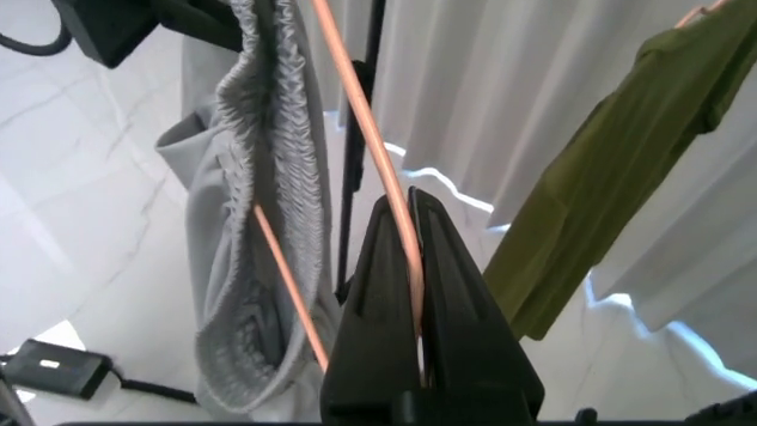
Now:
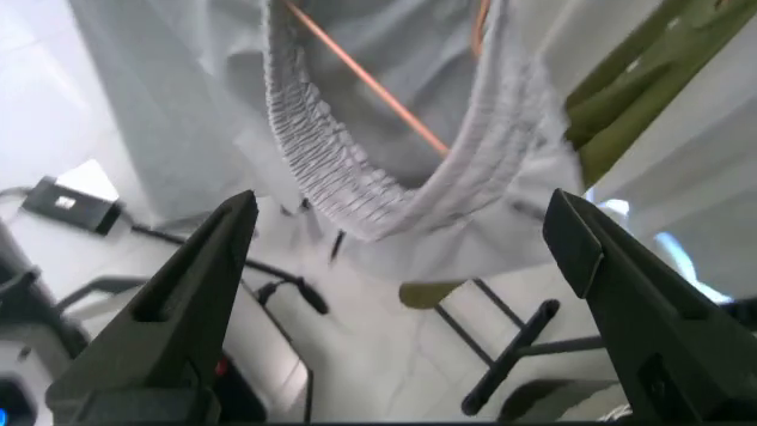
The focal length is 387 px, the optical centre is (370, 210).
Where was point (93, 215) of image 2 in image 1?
[78, 377]
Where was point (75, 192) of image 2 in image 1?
[61, 352]
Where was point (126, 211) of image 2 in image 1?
[116, 366]
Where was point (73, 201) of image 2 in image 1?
[56, 364]
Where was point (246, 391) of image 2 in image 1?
out of view
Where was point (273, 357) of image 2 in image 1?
out of view
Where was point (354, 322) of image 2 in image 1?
out of view
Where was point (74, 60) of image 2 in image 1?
[70, 218]
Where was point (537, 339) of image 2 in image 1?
out of view
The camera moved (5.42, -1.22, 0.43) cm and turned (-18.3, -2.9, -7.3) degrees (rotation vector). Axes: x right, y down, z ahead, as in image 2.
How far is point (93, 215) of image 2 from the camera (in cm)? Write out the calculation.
Match in image 1: (78, 377)
Lens distortion: small
Corrected for the turn = (78, 377) rotated by (18.3, 2.9, 7.3) degrees = (115, 209)
Parallax in x = 115 - 93 = 22 px
Pixels from centre = 115 - 370 = -255 px
Depth = (focal length * move right - pixels from centre * move ahead) / parallax = (387 * 5.42 - (-255) * 0.43) / 22 = (2097.54 - (-109.65)) / 22 = 2207.19 / 22 = 100.3 cm
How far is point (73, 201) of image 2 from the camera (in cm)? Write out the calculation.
Match in image 1: (56, 364)
Lens distortion: small
Corrected for the turn = (56, 364) rotated by (18.3, 2.9, 7.3) degrees = (95, 195)
Parallax in x = 95 - 73 = 22 px
Pixels from centre = 95 - 370 = -275 px
Depth = (focal length * move right - pixels from centre * move ahead) / parallax = (387 * 5.42 - (-275) * 0.43) / 22 = (2097.54 - (-118.25)) / 22 = 2215.79 / 22 = 100.7 cm
